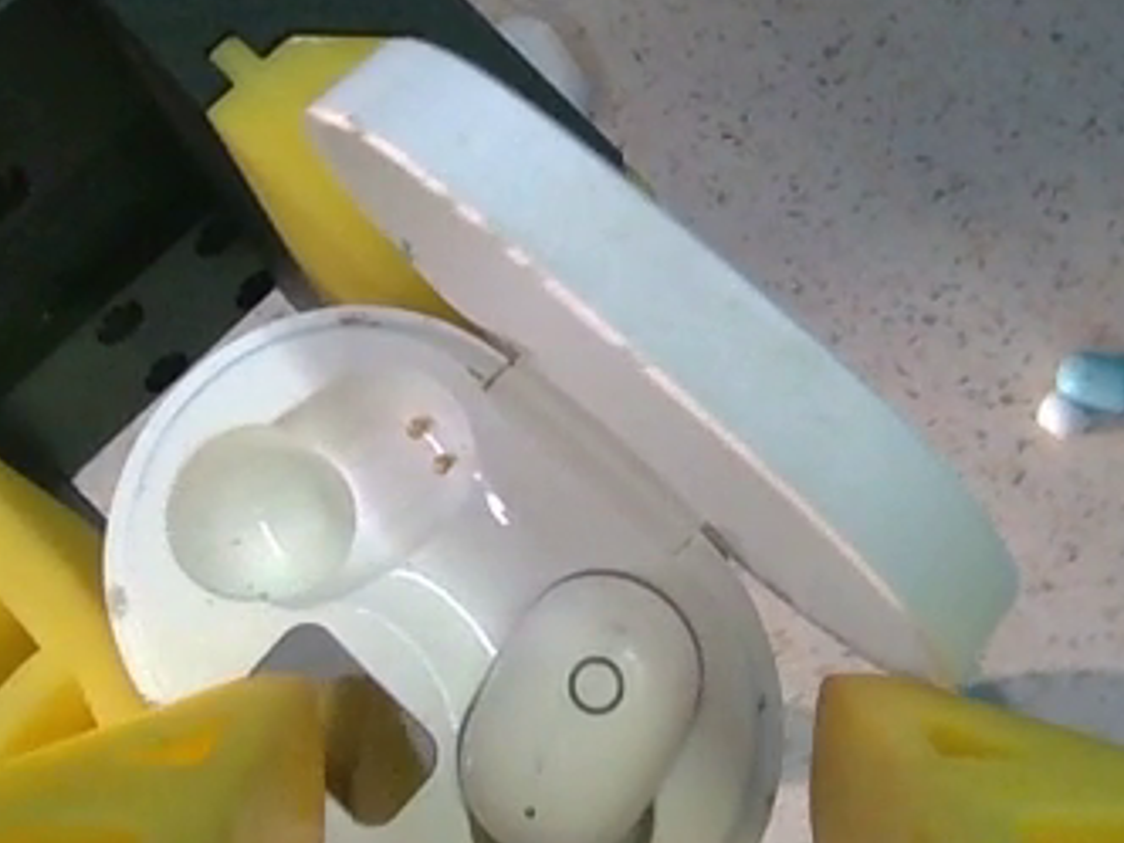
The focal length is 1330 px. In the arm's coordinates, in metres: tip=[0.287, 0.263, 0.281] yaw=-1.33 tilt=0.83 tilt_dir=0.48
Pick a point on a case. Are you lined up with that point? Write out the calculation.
Case: pixel (424, 590)
Where the gripper would land if lowered straight down: (579, 742)
Offset right in the picture ≈ -0.012 m
Offset up in the picture ≈ 0.011 m
Picture right, in the arm's axes = (cos(yaw), sin(yaw)) = (cos(-1.33), sin(-1.33)) = (0.238, -0.971)
Picture up, in the arm's axes = (-sin(yaw), cos(yaw)) = (0.971, 0.238)
Move = offset right × picture right + offset up × picture up = -0.012 × (0.238, -0.971) + 0.011 × (0.971, 0.238) = (0.008, 0.014) m
New position = tip + move = (0.287, 0.263) + (0.008, 0.014) = (0.295, 0.277) m
Distance to move = √(0.008² + 0.014²) = 0.016 m
Lined up (within 0.02 m)? 0.016 < 0.02, so yes
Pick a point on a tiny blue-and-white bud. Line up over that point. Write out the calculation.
Tiny blue-and-white bud: pixel (1098, 391)
Where the gripper would land if lowered straight down: (579, 742)
Offset right in the picture ≈ 0.073 m
Offset up in the picture ≈ 0.080 m
Picture right, in the arm's axes = (cos(yaw), sin(yaw)) = (cos(-1.33), sin(-1.33)) = (0.238, -0.971)
Picture up, in the arm's axes = (-sin(yaw), cos(yaw)) = (0.971, 0.238)
Move = offset right × picture right + offset up × picture up = 0.073 × (0.238, -0.971) + 0.080 × (0.971, 0.238) = (0.095, -0.052) m
New position = tip + move = (0.287, 0.263) + (0.095, -0.052) = (0.382, 0.211) m
Distance to move = √(0.095² + (-0.052)²) = 0.108 m
Lined up already (within 0.02 m)? 0.108 ≥ 0.02, so no
